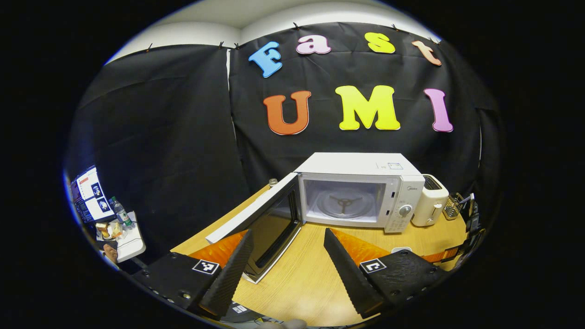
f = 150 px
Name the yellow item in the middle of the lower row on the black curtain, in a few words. A yellow letter M
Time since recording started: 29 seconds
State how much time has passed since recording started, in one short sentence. 29 seconds have passed since recording started.
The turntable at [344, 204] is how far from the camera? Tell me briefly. 53.3 centimeters, roughly.
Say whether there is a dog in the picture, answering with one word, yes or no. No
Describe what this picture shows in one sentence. A fisheye view from a gripper shows a white microwave with its door open on a wooden table, in front of a black curtain decorated with colorful letters.
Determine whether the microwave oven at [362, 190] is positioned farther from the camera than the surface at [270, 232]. yep
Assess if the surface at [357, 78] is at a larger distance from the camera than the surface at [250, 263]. yep
